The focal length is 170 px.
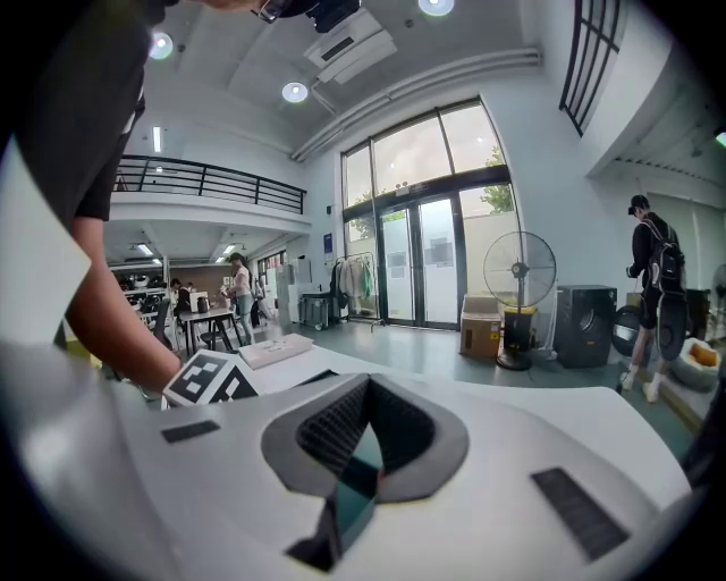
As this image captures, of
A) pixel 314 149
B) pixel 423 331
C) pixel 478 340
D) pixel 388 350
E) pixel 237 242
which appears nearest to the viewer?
pixel 478 340

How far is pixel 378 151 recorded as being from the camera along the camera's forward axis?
137.56 inches

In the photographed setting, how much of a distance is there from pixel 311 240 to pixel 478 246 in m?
3.961

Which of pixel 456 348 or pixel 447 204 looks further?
pixel 447 204

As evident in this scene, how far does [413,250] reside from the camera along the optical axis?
126.46 inches

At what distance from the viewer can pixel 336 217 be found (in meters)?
3.975

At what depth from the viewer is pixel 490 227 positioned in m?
2.394

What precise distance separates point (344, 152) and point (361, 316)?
4.487m

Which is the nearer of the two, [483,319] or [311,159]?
[483,319]

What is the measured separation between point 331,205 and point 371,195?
1.033m

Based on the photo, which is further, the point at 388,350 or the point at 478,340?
the point at 388,350

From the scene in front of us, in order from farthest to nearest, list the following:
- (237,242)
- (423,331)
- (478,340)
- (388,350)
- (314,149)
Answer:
(237,242)
(314,149)
(423,331)
(388,350)
(478,340)

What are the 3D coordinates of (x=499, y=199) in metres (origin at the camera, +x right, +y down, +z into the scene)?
(2.149, -1.453, 2.241)

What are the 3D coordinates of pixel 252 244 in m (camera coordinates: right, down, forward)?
(-4.259, -1.566, 5.479)

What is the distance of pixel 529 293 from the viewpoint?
1.652 metres

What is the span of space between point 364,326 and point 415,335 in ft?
3.895

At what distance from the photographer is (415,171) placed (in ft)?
9.935

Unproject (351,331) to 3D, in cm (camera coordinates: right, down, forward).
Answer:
(-36.0, 89.8, 338.2)

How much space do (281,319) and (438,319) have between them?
432.5 cm

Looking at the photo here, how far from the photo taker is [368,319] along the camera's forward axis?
12.964 feet

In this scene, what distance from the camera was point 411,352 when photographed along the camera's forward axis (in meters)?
2.321

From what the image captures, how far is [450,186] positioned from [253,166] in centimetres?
462.9

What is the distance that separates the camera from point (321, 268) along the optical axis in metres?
4.328
